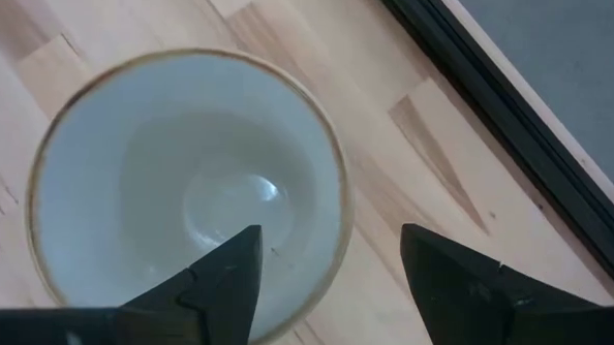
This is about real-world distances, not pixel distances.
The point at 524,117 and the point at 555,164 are 4 cm apart.
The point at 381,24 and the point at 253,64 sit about 16 cm from each other.
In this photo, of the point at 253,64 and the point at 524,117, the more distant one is the point at 524,117.
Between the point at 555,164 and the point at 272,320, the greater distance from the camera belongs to the point at 555,164.
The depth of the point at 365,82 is 23 cm.
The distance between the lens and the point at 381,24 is 23 cm.
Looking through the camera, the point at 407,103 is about 23 cm away.
